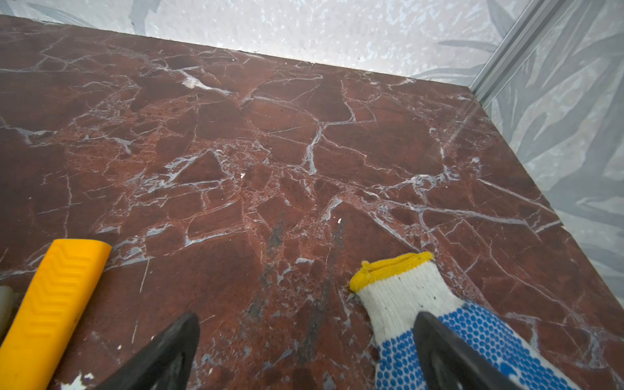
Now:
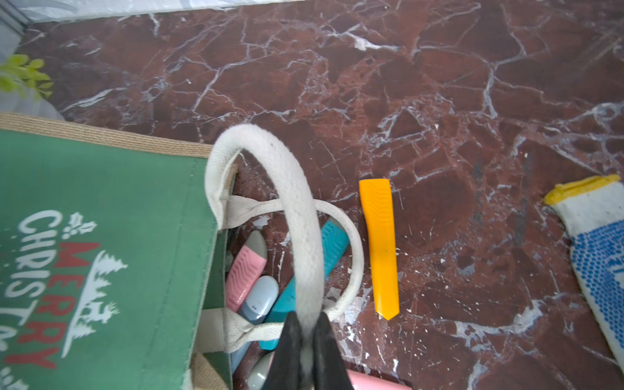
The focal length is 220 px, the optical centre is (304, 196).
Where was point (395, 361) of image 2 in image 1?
out of view
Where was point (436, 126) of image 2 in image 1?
[241, 175]
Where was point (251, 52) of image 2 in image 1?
[44, 63]
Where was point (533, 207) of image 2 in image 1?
[337, 294]
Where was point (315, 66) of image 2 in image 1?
[120, 91]
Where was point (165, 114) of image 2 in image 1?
out of view
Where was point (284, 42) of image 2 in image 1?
[98, 64]
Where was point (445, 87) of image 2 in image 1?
[267, 136]
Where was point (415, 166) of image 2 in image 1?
[192, 223]
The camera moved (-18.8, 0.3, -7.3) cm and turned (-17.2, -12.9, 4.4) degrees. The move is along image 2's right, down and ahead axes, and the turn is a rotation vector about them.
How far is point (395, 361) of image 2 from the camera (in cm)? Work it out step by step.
Match in image 1: out of view, so can't triangulate
Depth ≈ 21.5 cm
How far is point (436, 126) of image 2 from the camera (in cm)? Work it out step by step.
Match in image 1: (241, 175)
Lens distortion: small
Without the rotation = (241, 175) rotated by (17.2, 12.9, -4.4) degrees = (286, 110)
Shift in x = 286 - 436 = -150 px
Pixels from centre = 286 - 304 = -18 px
Depth = (focal length * move right - pixels from centre * move ahead) / shift = (220 * (-18.8) - (-18) * (-7.3)) / (-150) = (-4136 - 131.4) / (-150) = -4267.4 / (-150) = 28.4 cm
